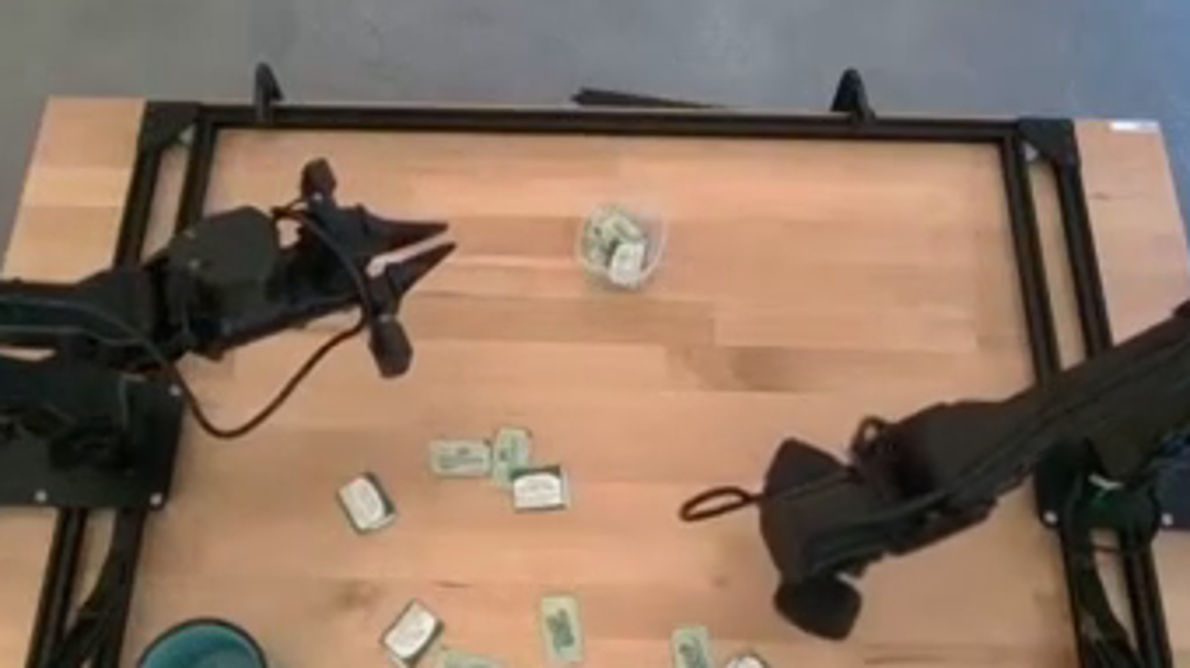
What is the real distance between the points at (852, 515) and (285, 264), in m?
0.459
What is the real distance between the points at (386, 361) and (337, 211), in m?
0.121
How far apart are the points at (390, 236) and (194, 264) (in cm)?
18.2
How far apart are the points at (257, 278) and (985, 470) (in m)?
0.507
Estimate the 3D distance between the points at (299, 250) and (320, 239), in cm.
3.5
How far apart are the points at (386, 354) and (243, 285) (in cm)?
12.8
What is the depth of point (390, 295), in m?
0.879
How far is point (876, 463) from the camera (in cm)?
77.0
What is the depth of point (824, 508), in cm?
75.6
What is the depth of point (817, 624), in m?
0.854
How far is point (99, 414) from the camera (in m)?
0.908
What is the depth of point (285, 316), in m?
0.857
